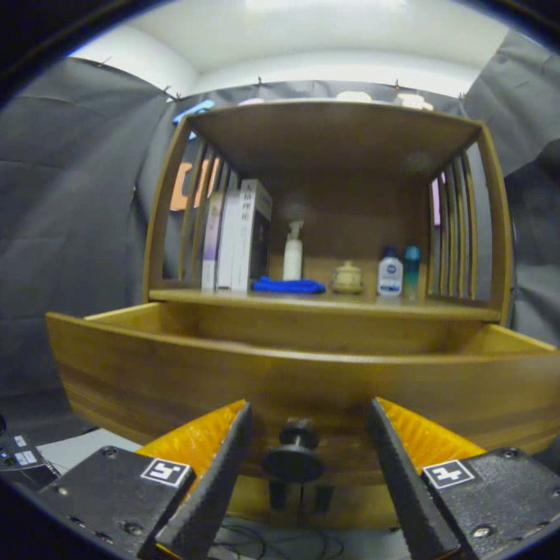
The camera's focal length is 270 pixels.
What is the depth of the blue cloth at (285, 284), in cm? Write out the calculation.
Physical size ~ 14.6 cm
Edge pixels: (255, 283), (324, 287)
Size in the image = sqrt((324 - 255)**2 + (287 - 283)**2) = 69 px
Distance from the camera = focal length * physical size / size in the image = 270 * 14.6 / 69 = 57.1 cm
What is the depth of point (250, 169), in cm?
62.0
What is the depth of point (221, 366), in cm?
15.7
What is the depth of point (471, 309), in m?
0.363
